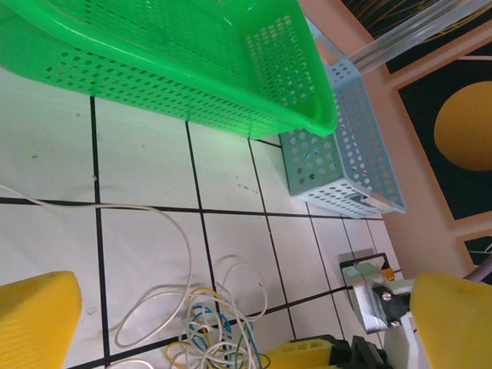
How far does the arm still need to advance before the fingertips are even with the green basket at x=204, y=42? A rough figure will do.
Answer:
About 38 cm along the axis.
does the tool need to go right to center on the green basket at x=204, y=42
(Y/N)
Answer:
N.
